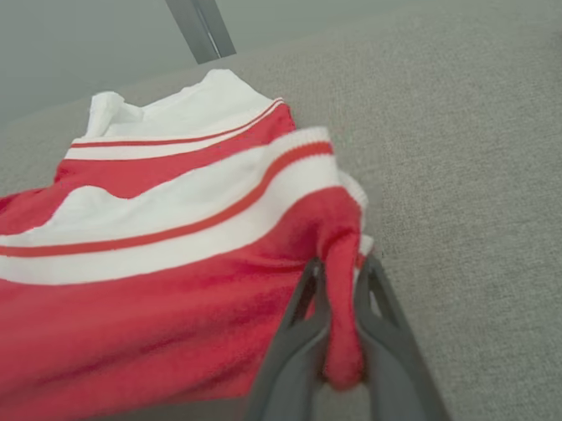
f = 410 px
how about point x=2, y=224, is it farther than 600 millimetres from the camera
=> no
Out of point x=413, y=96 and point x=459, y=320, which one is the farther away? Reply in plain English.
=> That would be point x=413, y=96.
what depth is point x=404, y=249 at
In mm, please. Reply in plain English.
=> It's 183 millimetres away.
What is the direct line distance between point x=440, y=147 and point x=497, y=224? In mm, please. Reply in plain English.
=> Close to 61 millimetres.
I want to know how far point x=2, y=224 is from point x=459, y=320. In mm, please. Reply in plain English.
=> Just about 270 millimetres.
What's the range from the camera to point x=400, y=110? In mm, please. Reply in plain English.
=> 257 millimetres, roughly.
